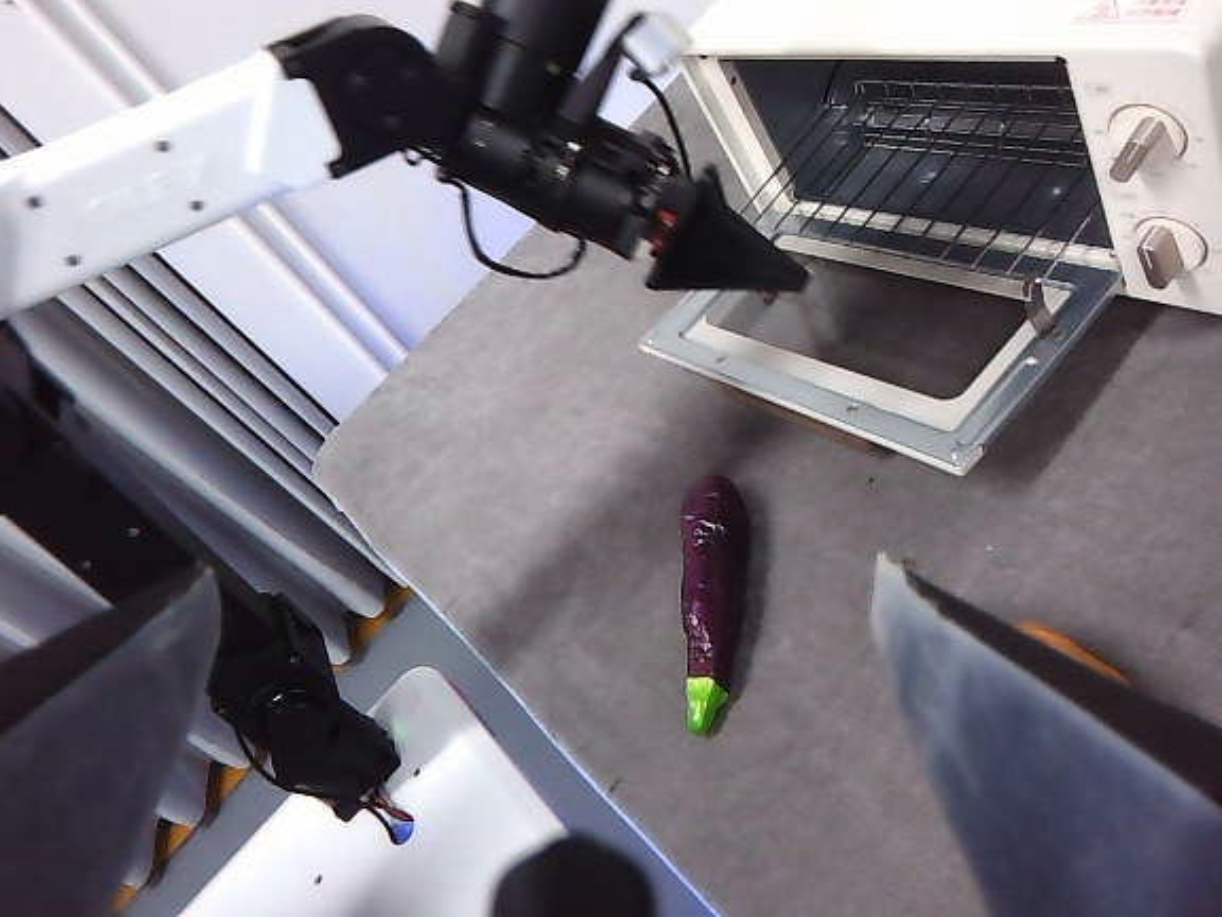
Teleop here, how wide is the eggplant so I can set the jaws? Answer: Best guess: 4cm.
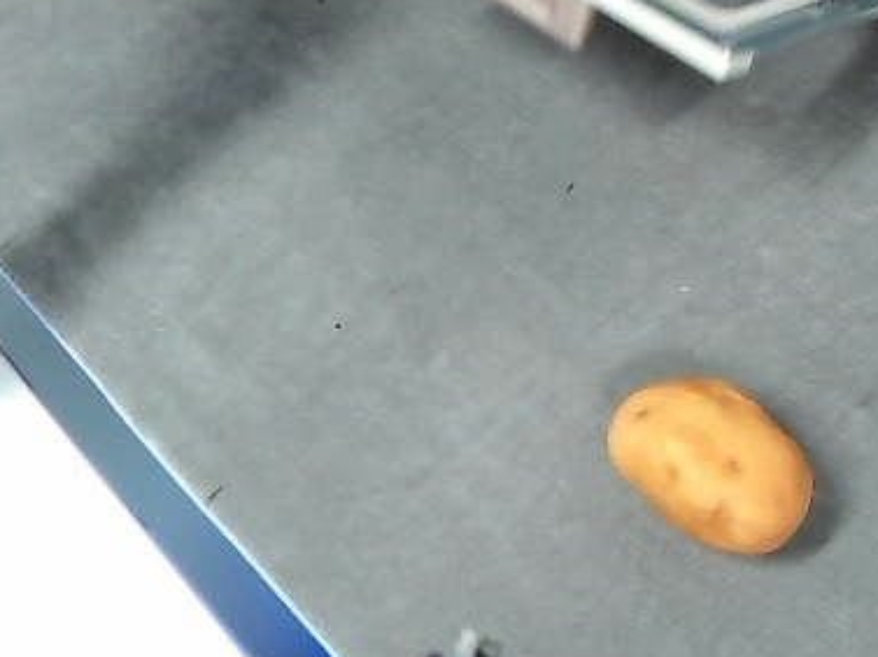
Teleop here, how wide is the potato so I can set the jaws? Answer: Best guess: 6cm.
